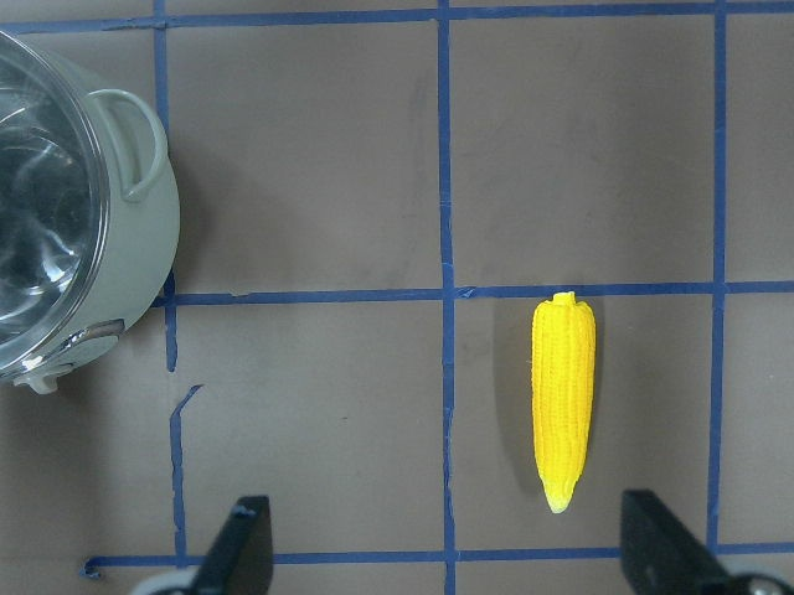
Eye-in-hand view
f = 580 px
Q1. how far from the corn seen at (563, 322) are the gripper tips right now
In m, please. Leave out the unit.
A1. 0.325

